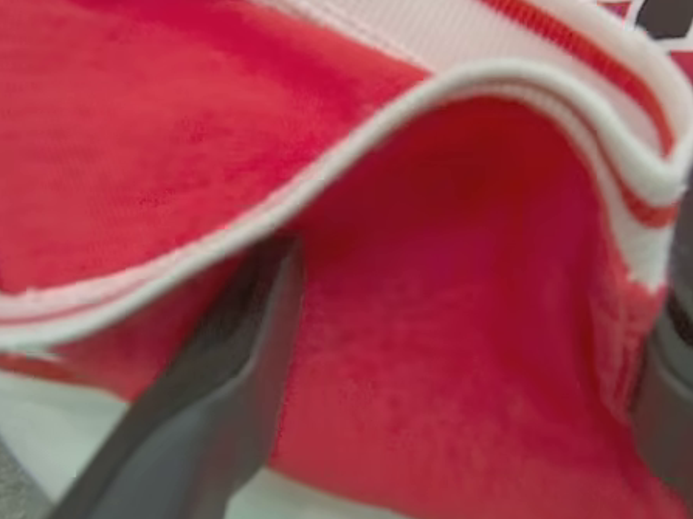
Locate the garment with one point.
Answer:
(129, 73)

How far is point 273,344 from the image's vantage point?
88 mm

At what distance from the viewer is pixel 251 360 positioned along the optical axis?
8.2 centimetres

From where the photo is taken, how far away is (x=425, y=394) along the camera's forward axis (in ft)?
0.330

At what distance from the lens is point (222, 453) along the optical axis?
0.254ft

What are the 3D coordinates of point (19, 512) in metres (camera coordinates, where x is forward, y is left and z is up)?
(0.136, 0.055, -0.043)

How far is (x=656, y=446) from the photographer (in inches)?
3.21

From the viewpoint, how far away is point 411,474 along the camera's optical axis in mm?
100

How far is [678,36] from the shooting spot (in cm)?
13.0

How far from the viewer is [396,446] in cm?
10.0

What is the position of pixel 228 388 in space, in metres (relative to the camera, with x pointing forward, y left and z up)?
(0.078, 0.012, -0.013)
